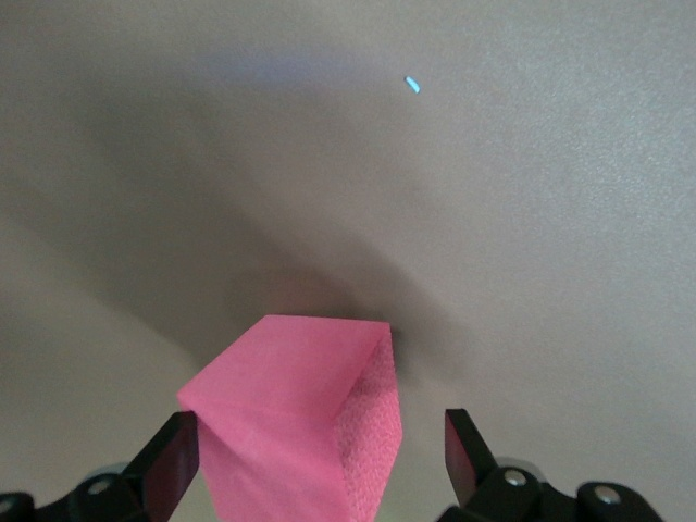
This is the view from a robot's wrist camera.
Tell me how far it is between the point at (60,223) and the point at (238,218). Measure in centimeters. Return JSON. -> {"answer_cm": 8.5}
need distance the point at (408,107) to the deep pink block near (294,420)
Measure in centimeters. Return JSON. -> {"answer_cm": 11.2}
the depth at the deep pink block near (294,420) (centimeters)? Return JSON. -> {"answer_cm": 12.7}
